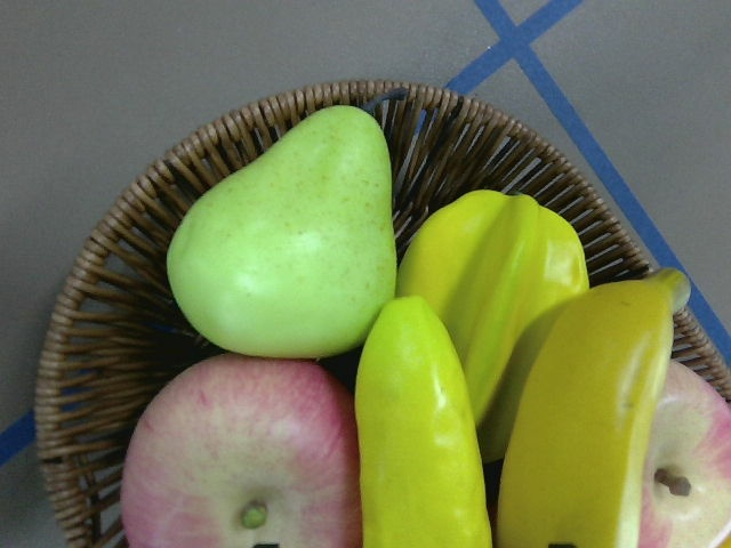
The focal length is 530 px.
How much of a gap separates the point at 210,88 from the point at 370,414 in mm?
153

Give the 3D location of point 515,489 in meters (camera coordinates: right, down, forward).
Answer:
(0.038, 0.055, 0.132)

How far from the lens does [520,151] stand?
204 mm

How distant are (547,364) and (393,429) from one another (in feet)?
0.15

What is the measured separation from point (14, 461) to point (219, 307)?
0.430ft

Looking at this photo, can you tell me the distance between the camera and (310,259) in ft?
0.49

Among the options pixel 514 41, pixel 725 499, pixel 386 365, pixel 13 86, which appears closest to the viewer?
pixel 386 365

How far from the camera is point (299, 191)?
0.16 meters

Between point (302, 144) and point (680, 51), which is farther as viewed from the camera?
point (680, 51)

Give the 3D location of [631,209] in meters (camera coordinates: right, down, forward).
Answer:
(0.131, -0.031, 0.261)

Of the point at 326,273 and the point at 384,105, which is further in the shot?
the point at 384,105

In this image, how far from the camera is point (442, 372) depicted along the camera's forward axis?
0.445ft

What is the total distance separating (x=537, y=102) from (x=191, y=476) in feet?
0.71

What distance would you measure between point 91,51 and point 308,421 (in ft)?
0.56

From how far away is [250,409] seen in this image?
0.15 metres

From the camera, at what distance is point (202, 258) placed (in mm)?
146

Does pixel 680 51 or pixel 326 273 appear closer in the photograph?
pixel 326 273

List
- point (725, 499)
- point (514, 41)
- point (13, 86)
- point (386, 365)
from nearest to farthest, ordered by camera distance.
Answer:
point (386, 365) → point (725, 499) → point (13, 86) → point (514, 41)

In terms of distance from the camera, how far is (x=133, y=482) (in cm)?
14.7

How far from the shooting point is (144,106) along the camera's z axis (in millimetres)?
213

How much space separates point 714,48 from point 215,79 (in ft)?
0.82

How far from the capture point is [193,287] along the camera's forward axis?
147 mm

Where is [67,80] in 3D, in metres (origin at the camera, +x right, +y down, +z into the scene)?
(-0.117, -0.076, 0.207)
